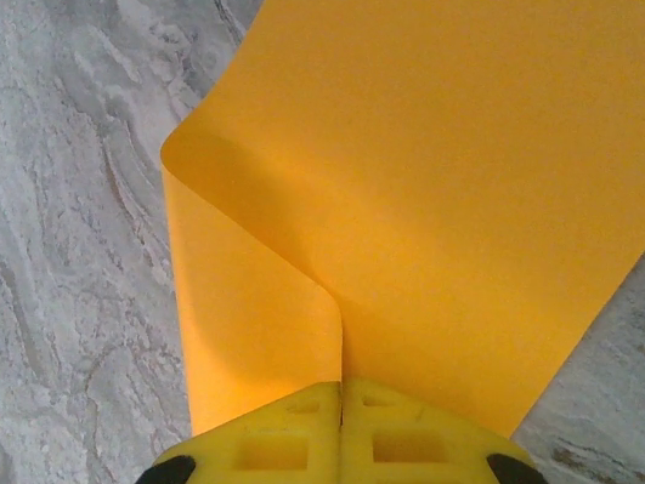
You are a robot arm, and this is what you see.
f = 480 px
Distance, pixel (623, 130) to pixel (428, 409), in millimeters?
The straight-line distance between pixel (623, 130) and pixel (428, 409) is 56 mm.

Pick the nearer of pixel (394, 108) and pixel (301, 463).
From the camera's viewpoint, the closer of pixel (394, 108) and pixel (301, 463) is pixel (301, 463).

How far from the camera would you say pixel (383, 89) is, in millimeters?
Pixel (383, 89) is at a depth of 97 mm.

